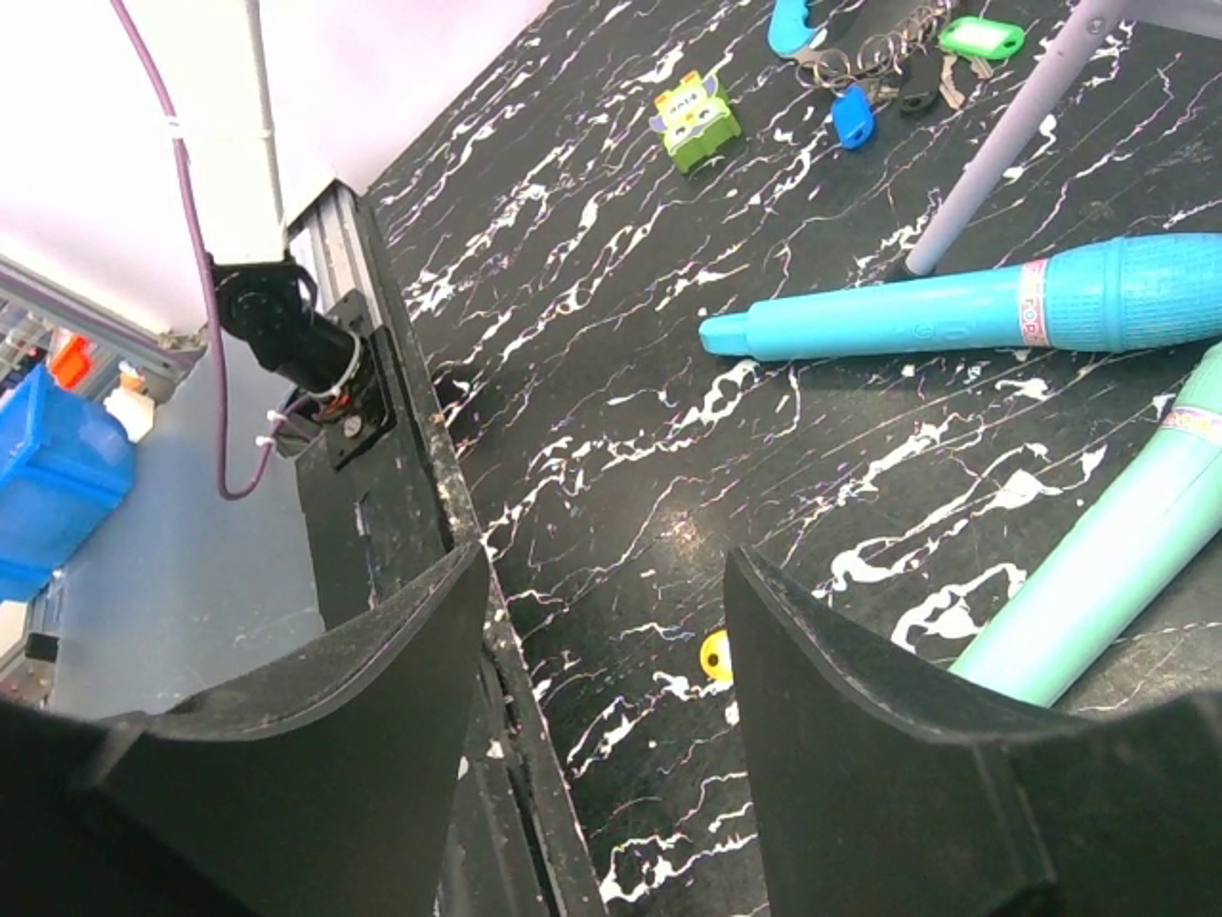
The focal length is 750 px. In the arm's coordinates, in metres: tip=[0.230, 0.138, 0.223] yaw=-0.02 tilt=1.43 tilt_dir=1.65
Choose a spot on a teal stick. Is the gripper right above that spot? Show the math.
Teal stick: pixel (1156, 516)
Spot straight below the gripper: (886, 738)
Gap right in the image: about 0.110 m
Gap up in the image: about 0.055 m
Image right, in the arm's axes = (cos(yaw), sin(yaw)) = (cos(-0.02), sin(-0.02)) = (1.000, -0.020)
Image up, in the arm's axes = (-sin(yaw), cos(yaw)) = (0.020, 1.000)
Move = gap right * image right + gap up * image up = 0.110 * (1.000, -0.020) + 0.055 * (0.020, 1.000) = (0.111, 0.053) m
Target = tip + move = (0.230, 0.138) + (0.111, 0.053) = (0.341, 0.191) m
Length of the move = sqrt(0.111^2 + 0.053^2) = 0.123 m
Lined up (within 0.02 m)? 0.123 >= 0.02, so no
